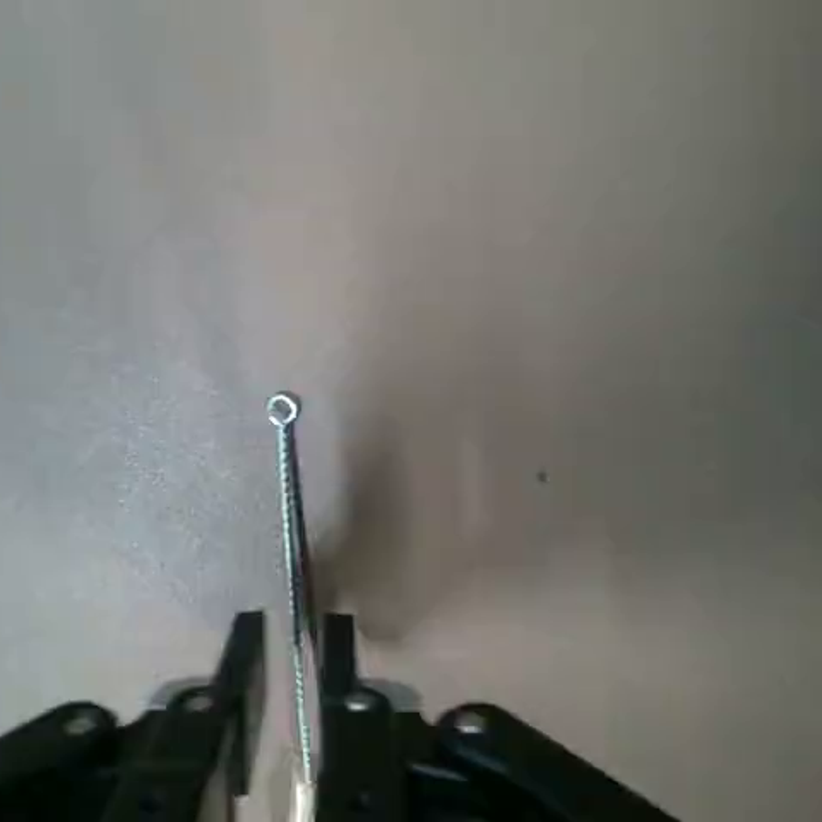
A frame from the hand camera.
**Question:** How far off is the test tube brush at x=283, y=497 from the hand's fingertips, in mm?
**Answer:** 35 millimeters

